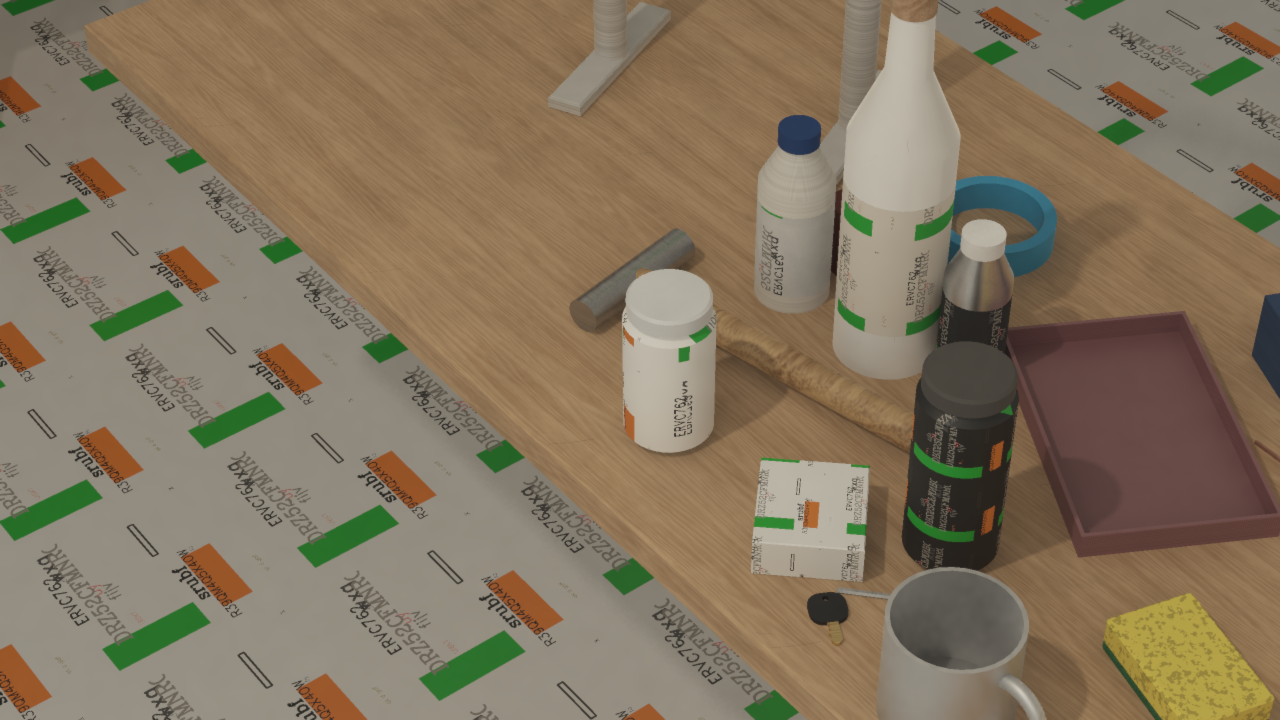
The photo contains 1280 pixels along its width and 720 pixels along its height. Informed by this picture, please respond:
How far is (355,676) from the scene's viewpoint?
256.6 centimetres

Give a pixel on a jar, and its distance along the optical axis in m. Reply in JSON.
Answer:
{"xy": [669, 360], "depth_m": 1.557}

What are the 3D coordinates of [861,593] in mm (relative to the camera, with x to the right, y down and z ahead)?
(142, 150, 1518)

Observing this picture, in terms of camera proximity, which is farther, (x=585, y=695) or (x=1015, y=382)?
(x=585, y=695)

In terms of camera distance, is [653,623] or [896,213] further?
[653,623]

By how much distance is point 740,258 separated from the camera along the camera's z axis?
177.9cm

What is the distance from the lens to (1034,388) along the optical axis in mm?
1664

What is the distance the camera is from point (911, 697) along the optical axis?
1.392m

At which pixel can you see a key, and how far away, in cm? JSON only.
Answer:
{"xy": [829, 613], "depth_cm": 150.4}

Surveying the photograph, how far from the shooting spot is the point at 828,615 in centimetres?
150.3

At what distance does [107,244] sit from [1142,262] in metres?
1.737

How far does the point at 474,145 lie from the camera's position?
188.8cm

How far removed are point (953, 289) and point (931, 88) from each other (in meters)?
0.151

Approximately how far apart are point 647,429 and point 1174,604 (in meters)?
0.367

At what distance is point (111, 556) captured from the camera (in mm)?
2703

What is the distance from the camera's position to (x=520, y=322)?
5.657 feet

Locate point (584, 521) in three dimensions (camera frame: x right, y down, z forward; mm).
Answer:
(-64, 187, 2742)

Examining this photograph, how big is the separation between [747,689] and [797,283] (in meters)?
0.933

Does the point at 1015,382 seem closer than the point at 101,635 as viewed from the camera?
Yes
